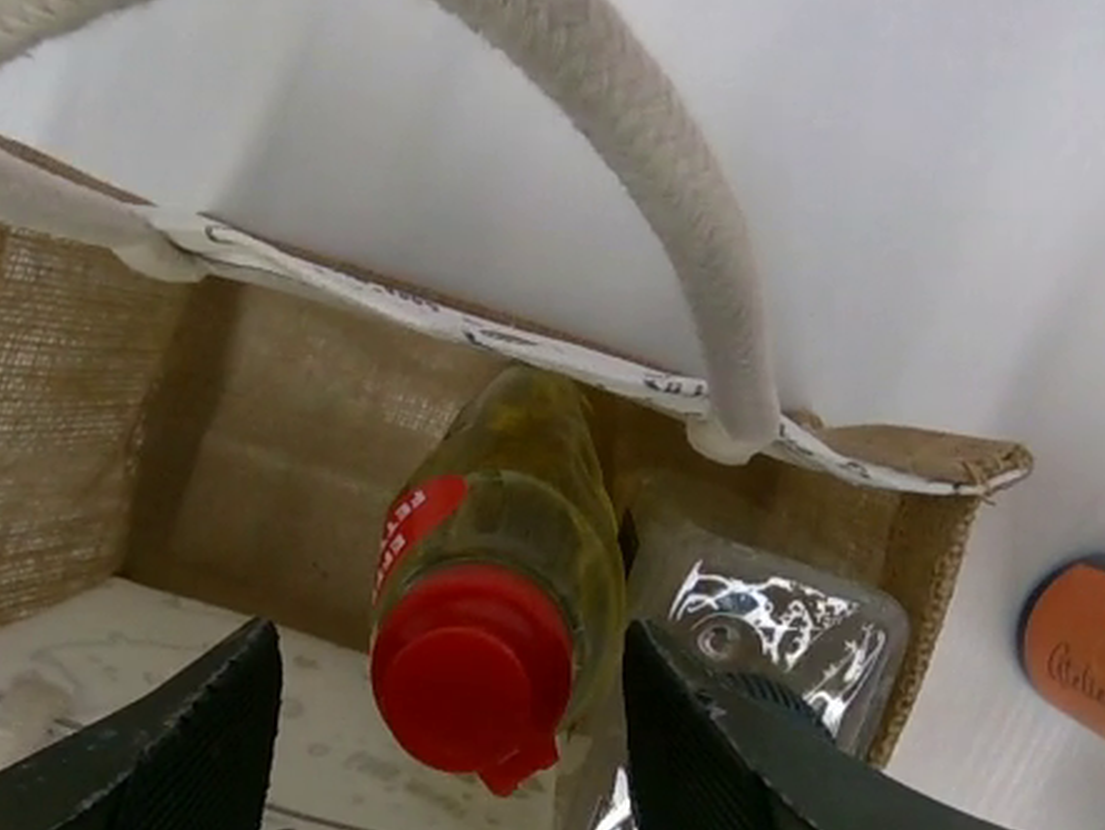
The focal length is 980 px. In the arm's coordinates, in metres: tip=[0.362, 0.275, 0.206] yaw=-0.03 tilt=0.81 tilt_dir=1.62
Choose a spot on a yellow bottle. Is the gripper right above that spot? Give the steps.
Yellow bottle: at (498, 543)
Going straight down, the gripper lands at: (447, 631)
Offset right in the picture ~ 0.007 m
Offset up in the picture ~ 0.012 m
Picture right, in the arm's axes = (cos(yaw), sin(yaw)) = (cos(-0.03), sin(-0.03)) = (1.000, -0.030)
Picture up, in the arm's axes = (-sin(yaw), cos(yaw)) = (0.030, 1.000)
Move = offset right * picture right + offset up * picture up = 0.007 * (1.000, -0.030) + 0.012 * (0.030, 1.000) = (0.007, 0.012) m
New position = tip + move = (0.362, 0.275) + (0.007, 0.012) = (0.369, 0.287) m
Length of the move = sqrt(0.007**2 + 0.012**2) = 0.014 m
Lined up (within 0.02 m)? 0.014 < 0.02, so yes
